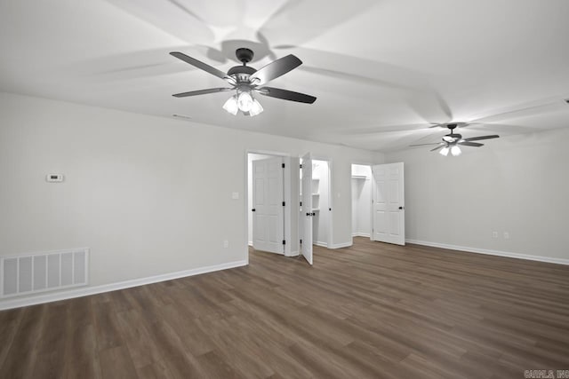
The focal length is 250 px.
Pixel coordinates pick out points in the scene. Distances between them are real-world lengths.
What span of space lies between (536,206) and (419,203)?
225 centimetres

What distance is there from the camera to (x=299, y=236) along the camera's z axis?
5.75 meters

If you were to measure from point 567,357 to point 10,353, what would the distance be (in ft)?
15.2

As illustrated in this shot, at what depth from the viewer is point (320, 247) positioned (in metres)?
6.43

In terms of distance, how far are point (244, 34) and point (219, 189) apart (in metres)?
3.01

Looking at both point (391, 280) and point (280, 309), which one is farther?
point (391, 280)

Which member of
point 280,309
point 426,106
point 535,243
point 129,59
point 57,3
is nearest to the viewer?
point 57,3

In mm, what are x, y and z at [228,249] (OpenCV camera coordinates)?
(-1040, 1114, 4668)

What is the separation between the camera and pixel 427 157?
6.64m

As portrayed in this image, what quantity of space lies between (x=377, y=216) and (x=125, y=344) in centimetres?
638

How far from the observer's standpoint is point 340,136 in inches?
214

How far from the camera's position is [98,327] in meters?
2.58

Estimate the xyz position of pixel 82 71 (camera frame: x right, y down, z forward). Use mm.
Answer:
(-2059, -1204, 2580)

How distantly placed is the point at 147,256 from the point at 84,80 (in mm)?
2507

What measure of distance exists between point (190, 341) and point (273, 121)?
10.9 feet

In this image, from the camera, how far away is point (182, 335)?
94.7 inches

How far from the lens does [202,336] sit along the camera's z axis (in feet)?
7.84

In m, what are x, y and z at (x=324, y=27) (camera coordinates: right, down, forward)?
(0.31, -1.22, 1.92)

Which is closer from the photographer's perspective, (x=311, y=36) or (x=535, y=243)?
(x=311, y=36)

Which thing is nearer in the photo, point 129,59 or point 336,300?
point 129,59

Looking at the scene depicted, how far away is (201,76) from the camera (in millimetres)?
2715

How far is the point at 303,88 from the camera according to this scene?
9.84 ft

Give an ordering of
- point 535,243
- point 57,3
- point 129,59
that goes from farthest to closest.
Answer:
point 535,243 > point 129,59 > point 57,3
